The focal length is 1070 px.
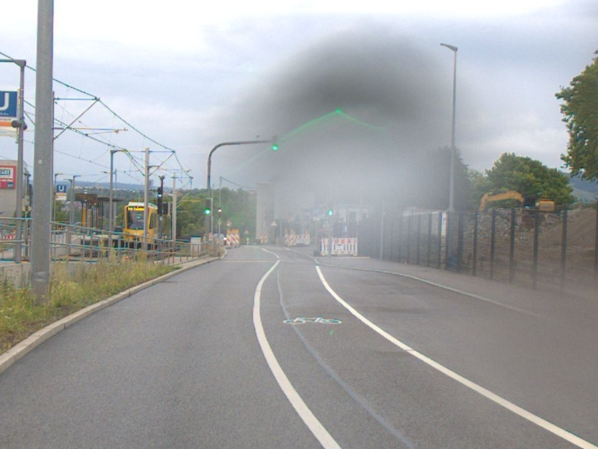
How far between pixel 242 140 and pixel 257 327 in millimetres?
48277

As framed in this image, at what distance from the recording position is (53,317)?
17.0m

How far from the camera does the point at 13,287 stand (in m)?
19.4

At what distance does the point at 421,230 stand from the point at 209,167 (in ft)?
68.3

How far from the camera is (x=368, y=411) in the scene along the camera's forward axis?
9.10 m

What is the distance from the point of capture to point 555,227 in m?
27.0

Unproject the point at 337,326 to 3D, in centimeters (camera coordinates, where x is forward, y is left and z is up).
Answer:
(1689, -60, -152)

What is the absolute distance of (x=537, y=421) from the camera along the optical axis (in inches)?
348

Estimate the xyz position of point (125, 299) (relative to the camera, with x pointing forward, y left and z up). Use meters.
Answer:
(23.39, 3.81, -1.58)

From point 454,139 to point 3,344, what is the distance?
3028 cm

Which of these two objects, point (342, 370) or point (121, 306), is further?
point (121, 306)

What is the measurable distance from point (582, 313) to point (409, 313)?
3.01 meters

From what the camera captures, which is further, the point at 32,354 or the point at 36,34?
the point at 36,34

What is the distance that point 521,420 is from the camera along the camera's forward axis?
8.75 meters

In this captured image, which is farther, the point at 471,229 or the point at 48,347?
the point at 471,229

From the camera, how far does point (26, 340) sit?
13615 mm

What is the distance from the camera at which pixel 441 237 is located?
42003 millimetres

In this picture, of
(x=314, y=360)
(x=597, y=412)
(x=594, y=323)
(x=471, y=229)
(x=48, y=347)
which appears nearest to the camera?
(x=597, y=412)

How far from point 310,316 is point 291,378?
305 inches

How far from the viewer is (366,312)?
1985 centimetres

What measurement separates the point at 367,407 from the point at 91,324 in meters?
8.89

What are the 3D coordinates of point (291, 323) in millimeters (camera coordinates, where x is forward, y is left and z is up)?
(17599, 131, -1545)

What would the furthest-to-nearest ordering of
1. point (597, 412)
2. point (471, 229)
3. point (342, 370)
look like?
point (471, 229) > point (342, 370) > point (597, 412)
